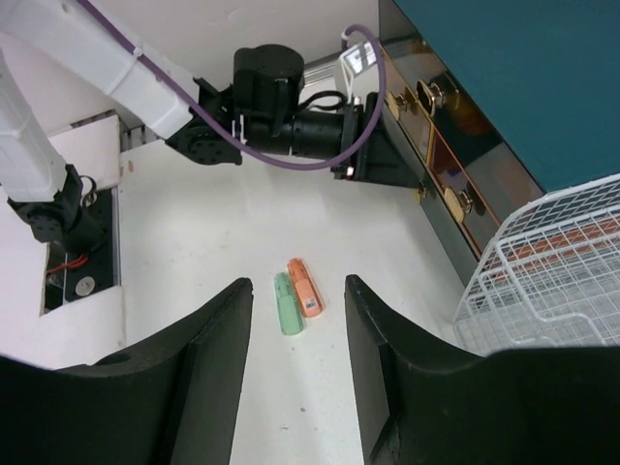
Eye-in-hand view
Q1. If a pointer moved straight across the picture from left to right, would it pass the orange highlighter at pixel (304, 288) before the gold knob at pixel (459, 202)?
A1. Yes

Q2. If a scanner read this picture from top to bottom, which of the gold knob or the green highlighter at pixel (292, 322) would get scanned first?
A2. The gold knob

Q3. Should I tell a person facing the camera to turn to their right from the orange highlighter at pixel (304, 288) to find the gold knob?
A3. No

Q4. Reading the photo as a north-up map, which of the gold knob or the green highlighter at pixel (292, 322) would you reach first when walking in from its southern edge?
A4. The green highlighter

